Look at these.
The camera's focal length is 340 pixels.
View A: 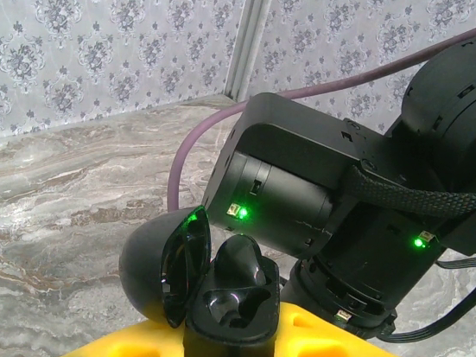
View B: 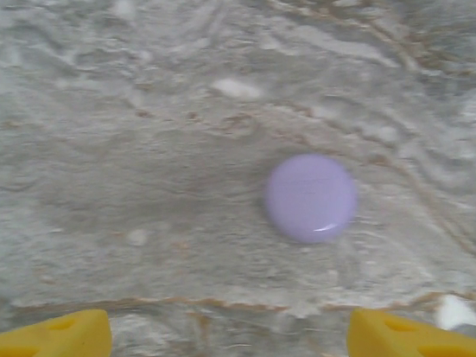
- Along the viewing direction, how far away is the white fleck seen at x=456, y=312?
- ~0.175 meters
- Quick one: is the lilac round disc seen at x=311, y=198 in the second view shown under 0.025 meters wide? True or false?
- False
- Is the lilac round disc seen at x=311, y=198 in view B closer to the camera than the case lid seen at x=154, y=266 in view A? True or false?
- False
